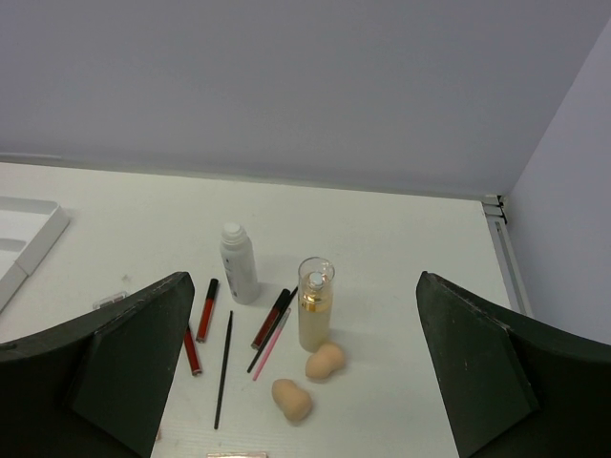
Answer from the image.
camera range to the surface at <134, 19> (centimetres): 58.0
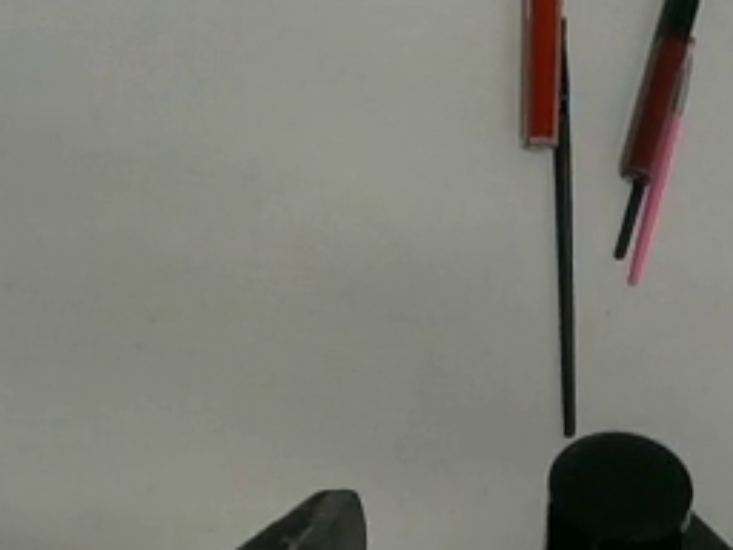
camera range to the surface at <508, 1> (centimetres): 42.7
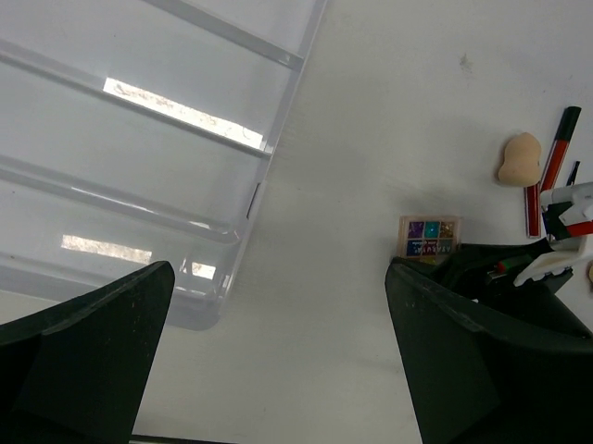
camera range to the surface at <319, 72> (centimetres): 31.9
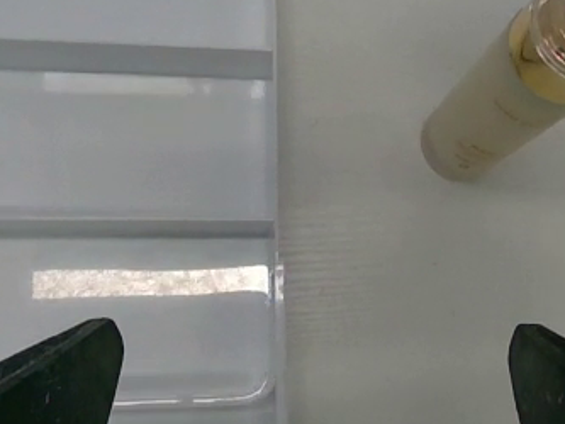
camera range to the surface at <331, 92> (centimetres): 34.6
